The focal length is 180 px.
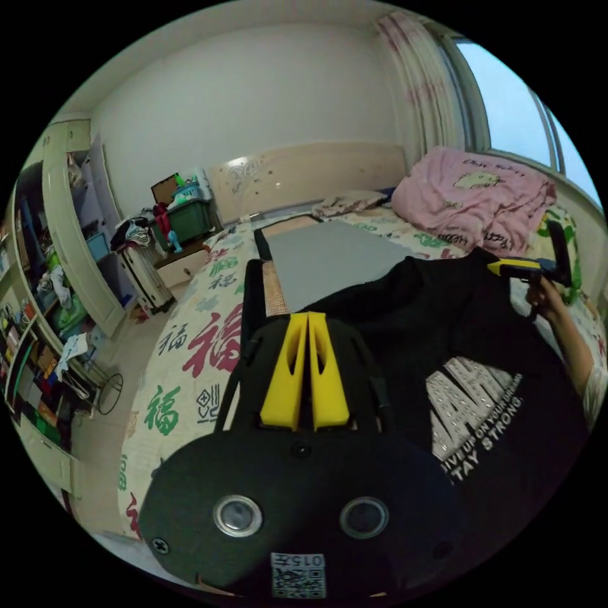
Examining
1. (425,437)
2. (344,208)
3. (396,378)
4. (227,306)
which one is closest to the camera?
(425,437)

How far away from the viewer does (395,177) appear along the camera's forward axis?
1596mm

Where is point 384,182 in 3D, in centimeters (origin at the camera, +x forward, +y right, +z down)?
(162.4, 91.3, -148.6)

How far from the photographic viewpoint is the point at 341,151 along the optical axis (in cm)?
140.8

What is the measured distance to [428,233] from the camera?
0.729 meters

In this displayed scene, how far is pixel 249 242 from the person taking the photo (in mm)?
1050

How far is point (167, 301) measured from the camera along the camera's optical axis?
65.35 inches

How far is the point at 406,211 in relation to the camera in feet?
2.893

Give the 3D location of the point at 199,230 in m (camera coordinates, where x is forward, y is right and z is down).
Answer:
(1.418, -1.014, -0.758)

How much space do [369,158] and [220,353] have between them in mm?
2276

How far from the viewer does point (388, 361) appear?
0.268 meters

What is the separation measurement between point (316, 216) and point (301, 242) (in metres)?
0.558

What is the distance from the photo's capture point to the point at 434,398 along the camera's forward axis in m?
0.207

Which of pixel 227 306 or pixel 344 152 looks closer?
pixel 227 306

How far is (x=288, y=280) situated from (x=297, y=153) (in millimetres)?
1714

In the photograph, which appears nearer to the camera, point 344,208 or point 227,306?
point 227,306

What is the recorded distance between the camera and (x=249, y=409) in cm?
6.1

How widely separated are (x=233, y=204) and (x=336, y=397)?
6.679ft

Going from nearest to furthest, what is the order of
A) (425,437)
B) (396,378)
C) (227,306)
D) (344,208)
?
(425,437) < (396,378) < (227,306) < (344,208)

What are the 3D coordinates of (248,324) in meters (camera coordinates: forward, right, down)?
(0.403, -0.133, 0.033)

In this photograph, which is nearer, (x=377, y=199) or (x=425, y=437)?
(x=425, y=437)

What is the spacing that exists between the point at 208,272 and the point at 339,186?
5.379 feet

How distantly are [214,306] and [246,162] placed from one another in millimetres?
1720
